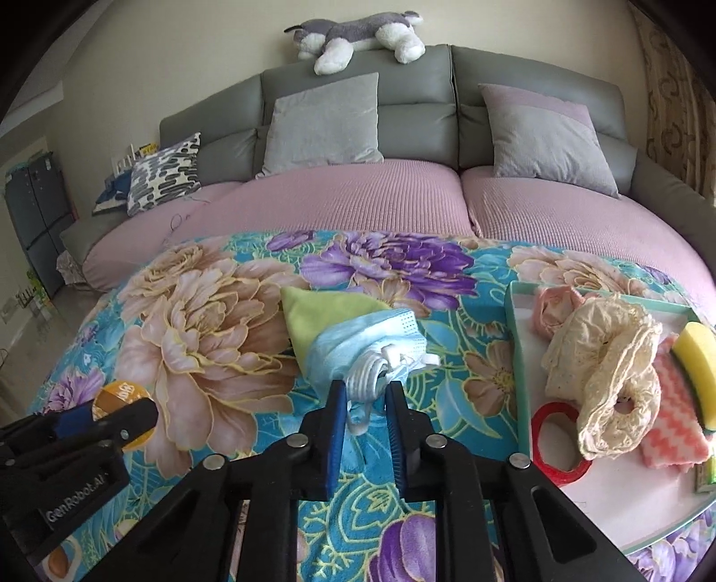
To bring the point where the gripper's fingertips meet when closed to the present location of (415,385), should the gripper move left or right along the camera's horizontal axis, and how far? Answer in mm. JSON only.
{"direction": "right", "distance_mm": 37}

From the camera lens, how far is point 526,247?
313mm

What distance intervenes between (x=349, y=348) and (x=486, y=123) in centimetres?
91.4

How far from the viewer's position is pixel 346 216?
1.413 feet

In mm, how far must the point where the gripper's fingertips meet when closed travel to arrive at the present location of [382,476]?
65

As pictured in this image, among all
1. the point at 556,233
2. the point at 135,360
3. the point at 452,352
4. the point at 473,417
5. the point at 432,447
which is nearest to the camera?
the point at 432,447

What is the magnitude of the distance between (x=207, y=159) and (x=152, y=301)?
3.252 feet

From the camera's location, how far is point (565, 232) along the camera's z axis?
0.357 metres

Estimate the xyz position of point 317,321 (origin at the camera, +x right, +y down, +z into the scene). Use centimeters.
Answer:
(-3.6, 0.4, 22.0)

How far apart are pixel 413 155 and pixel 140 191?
1.108 metres

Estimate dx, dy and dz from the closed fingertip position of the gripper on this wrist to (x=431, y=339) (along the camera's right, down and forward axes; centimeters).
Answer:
(5.5, -1.7, 9.2)

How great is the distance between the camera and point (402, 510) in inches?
5.15

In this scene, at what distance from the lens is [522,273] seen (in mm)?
270

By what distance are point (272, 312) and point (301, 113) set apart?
30.85 inches

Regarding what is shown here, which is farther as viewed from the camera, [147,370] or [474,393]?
[147,370]

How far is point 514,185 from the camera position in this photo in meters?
0.512

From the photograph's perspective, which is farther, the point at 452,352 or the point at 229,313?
the point at 229,313

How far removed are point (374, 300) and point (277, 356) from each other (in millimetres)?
94

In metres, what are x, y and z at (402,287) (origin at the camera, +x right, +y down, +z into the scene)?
(0.040, -0.029, 0.273)

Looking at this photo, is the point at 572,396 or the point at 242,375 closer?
the point at 572,396

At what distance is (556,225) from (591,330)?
35.1cm

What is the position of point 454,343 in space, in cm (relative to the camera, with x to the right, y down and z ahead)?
(7.5, 2.2, 21.6)

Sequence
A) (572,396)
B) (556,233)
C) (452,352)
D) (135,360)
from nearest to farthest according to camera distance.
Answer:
(572,396) → (452,352) → (135,360) → (556,233)

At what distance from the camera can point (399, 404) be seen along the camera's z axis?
0.328 feet

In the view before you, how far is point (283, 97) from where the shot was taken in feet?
2.466

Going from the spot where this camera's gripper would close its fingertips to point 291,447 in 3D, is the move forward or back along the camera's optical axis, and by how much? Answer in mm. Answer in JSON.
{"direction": "back", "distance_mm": 56}

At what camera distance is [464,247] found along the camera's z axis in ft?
1.054
